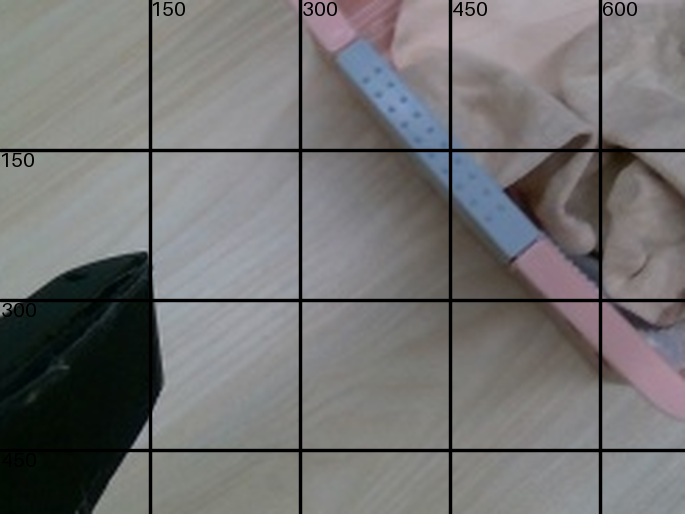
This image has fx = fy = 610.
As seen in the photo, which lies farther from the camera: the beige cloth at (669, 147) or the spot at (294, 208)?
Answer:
Measured from the camera, the farther of the beige cloth at (669, 147) and the spot at (294, 208) is the spot at (294, 208).
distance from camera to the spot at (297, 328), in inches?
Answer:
From where the picture was taken, the spot at (297, 328) is about 9.7 inches away.
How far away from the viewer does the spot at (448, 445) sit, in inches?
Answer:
The spot at (448, 445) has a depth from the camera of 9.0 inches.
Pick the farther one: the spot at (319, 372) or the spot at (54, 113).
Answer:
In this photo, of the spot at (319, 372) and the spot at (54, 113), the more distant one is the spot at (54, 113).
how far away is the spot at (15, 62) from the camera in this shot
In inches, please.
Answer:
Seen from the camera, the spot at (15, 62) lies at a depth of 11.4 inches.
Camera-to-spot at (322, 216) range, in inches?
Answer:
The range from the camera to the spot at (322, 216) is 10.0 inches.
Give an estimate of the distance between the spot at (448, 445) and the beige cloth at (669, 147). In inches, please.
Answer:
From the spot at (448, 445) to the beige cloth at (669, 147) it is 5.2 inches.
